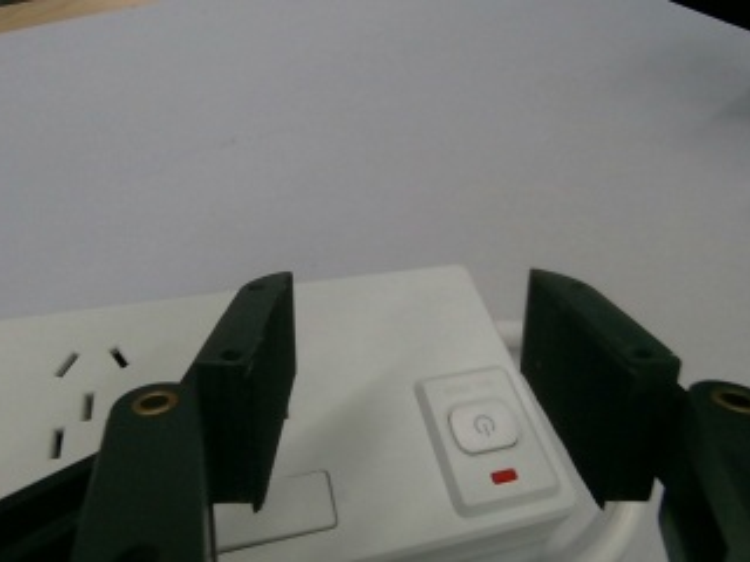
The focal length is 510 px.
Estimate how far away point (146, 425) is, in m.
0.06
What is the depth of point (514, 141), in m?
0.28
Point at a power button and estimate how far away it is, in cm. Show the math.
Position in the image: (481, 420)
Opposite edges: (454, 432), (514, 420)
Size in the image = sqrt((514 - 454)^2 + (432 - 420)^2) = 61 px
Real size ≈ 1.7 cm
Distance from the camera = focal length * real size / size in the image = 510 * 1.7 / 61 = 14.2 cm
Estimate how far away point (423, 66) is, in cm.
32.3
